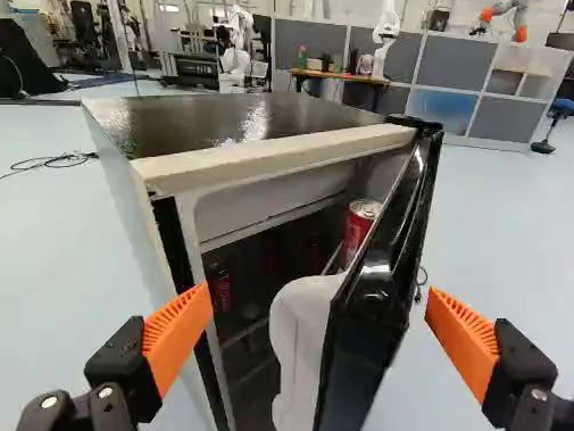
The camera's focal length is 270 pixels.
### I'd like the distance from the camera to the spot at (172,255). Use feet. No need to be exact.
1 foot

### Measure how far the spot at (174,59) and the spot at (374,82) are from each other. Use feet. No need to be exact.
14 feet

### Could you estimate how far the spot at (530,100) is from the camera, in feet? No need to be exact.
10 feet

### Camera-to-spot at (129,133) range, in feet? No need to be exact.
1 foot

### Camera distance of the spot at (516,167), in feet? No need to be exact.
9 feet

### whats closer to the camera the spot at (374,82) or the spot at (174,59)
the spot at (374,82)

